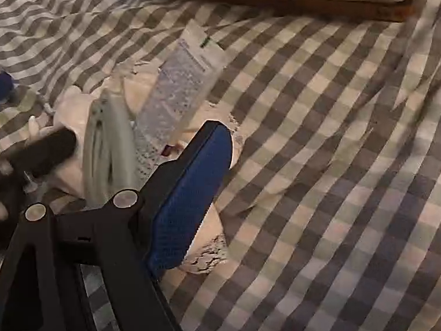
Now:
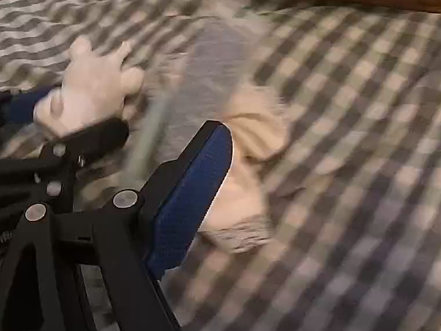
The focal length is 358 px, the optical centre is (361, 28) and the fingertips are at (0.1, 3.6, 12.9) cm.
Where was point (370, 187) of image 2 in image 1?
[319, 207]
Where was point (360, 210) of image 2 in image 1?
[308, 230]
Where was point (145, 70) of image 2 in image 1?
[109, 84]
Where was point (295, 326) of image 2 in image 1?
out of view
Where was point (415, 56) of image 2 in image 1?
[371, 70]
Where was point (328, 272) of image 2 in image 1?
[279, 291]
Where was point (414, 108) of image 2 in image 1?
[365, 125]
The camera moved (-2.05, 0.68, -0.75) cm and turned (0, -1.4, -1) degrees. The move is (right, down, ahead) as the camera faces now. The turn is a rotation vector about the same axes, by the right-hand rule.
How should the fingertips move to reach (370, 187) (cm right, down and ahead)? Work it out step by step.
Same point in image 1: (319, 207)
Lens distortion: too large to triangulate
Depth by eye: about 15.5 cm
Right of the camera: about 0.4 cm
Down from the camera: about 7.4 cm
Offset = (right, down, depth) - fingertips = (0.4, 7.4, 15.5) - (0.1, 3.6, 12.9) = (0.3, 3.8, 2.6) cm
Between the fingers? no
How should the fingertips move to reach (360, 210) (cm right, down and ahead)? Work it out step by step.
Same point in image 1: (308, 230)
Lens distortion: too large to triangulate
Depth by eye: about 14.7 cm
Right of the camera: about 0.0 cm
Down from the camera: about 8.2 cm
Offset = (right, down, depth) - fingertips = (0.0, 8.2, 14.7) - (0.1, 3.6, 12.9) = (-0.1, 4.6, 1.8) cm
Between the fingers? no
